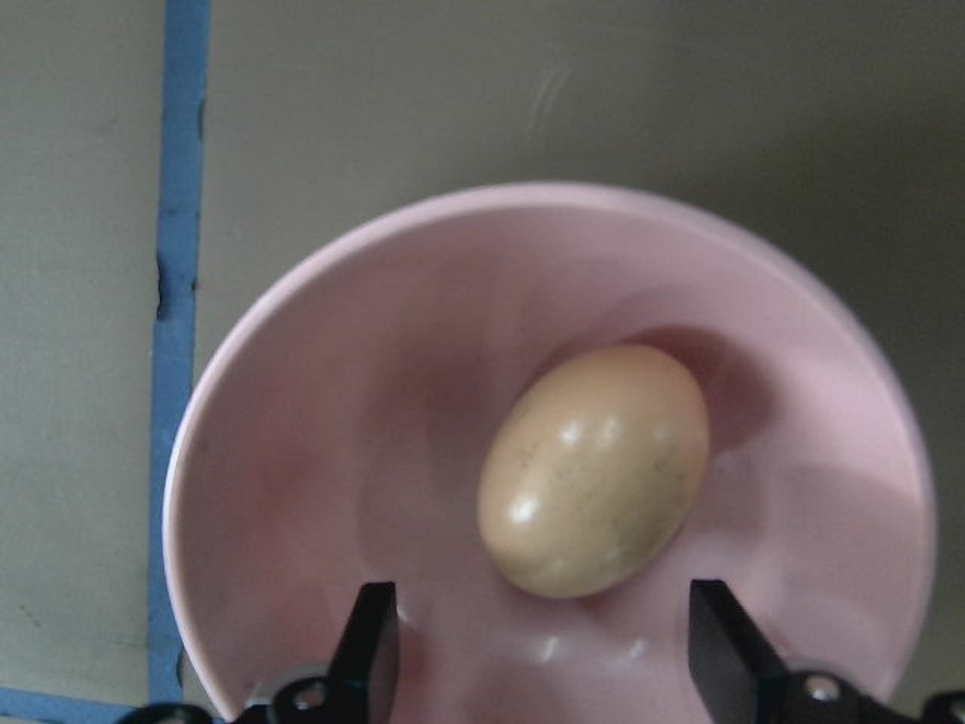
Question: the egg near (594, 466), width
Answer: 0.04m

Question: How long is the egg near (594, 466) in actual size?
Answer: 0.06m

